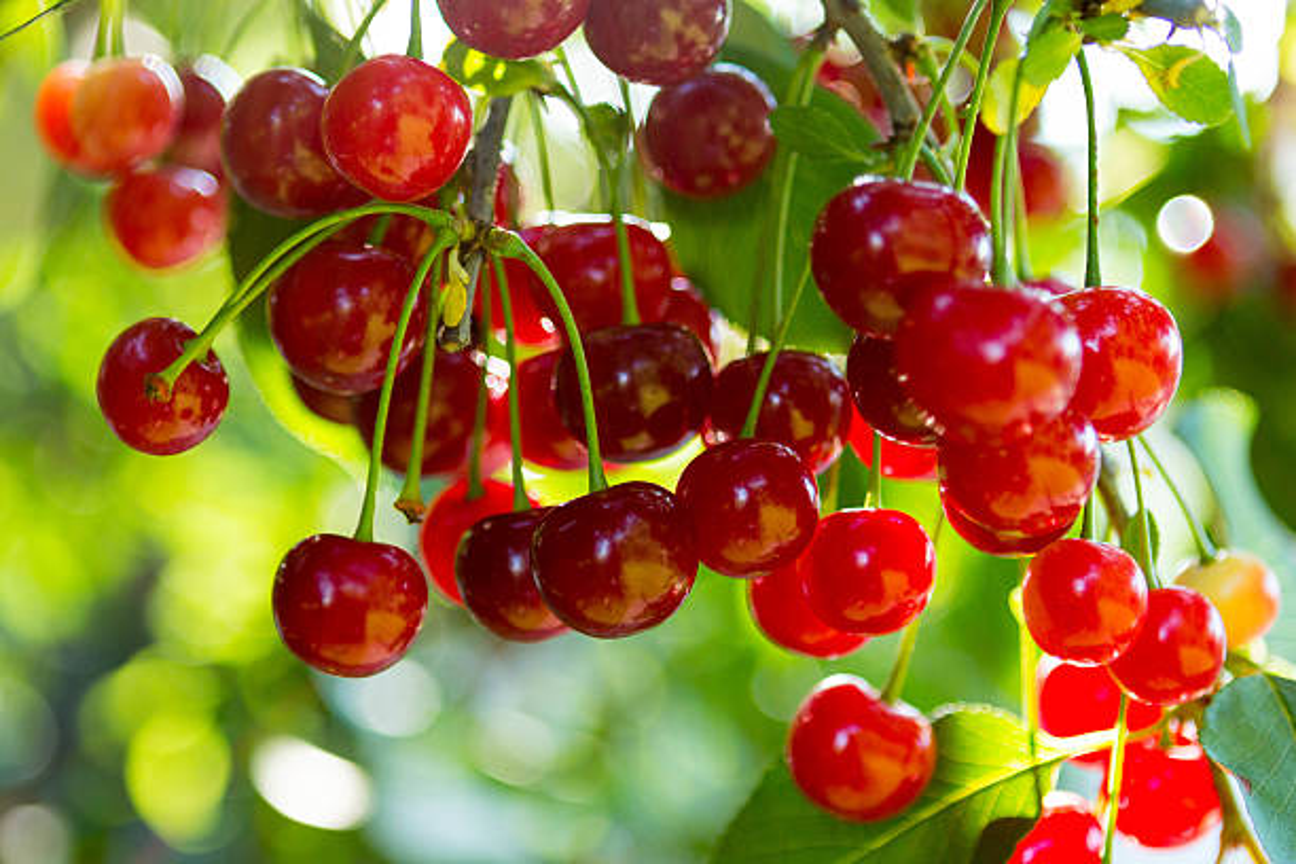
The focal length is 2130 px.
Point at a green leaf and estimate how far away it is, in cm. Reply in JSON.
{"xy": [1186, 83], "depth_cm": 29.6}
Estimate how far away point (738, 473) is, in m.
0.288
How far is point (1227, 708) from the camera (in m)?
0.324
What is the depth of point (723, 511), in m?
0.287
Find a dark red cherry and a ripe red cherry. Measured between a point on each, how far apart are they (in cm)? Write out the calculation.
Dark red cherry: at (894, 248), depth ≈ 25.6 cm
Ripe red cherry: at (987, 361), depth ≈ 24.2 cm
Difference in the image plane ≈ 1.7 cm
Depth difference = 25.6 - 24.2 = 1.4 cm
Distance = sqrt(difference in the image plane^2 + depth difference^2) = sqrt(1.7^2 + 1.4^2) = 2.2 cm
